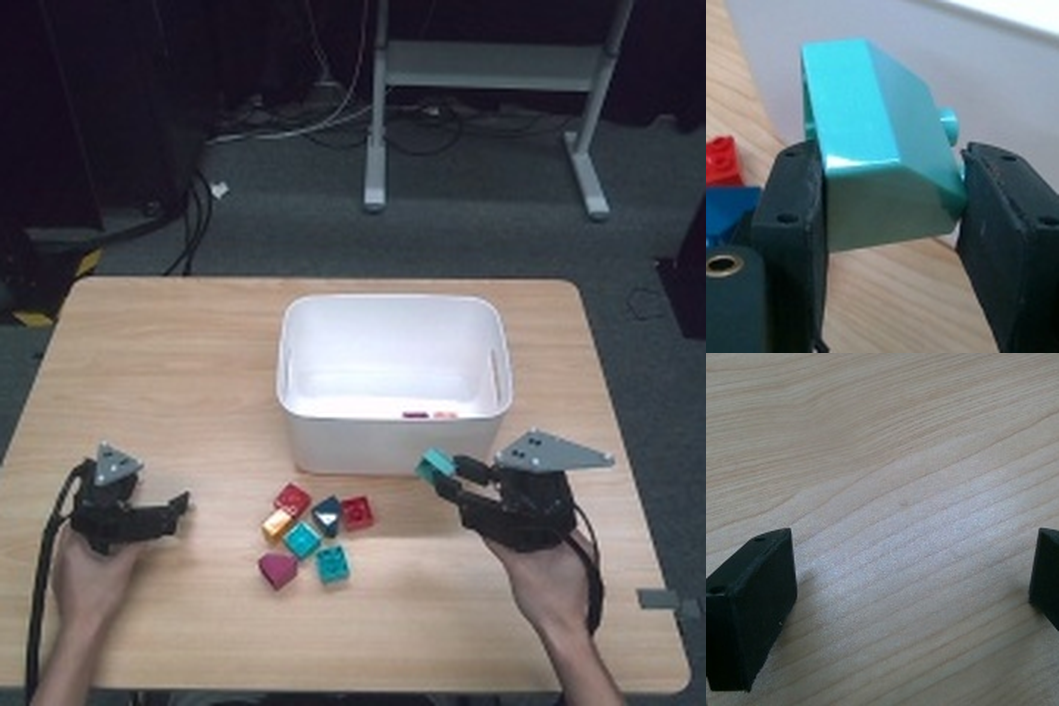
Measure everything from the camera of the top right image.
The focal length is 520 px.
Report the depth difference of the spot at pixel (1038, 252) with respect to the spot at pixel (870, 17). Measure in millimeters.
-94
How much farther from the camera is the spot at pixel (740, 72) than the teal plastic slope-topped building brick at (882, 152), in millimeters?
276
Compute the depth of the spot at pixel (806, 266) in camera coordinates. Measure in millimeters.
74
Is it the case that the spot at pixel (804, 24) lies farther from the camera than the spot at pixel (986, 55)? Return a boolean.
True
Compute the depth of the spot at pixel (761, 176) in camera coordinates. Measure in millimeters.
304
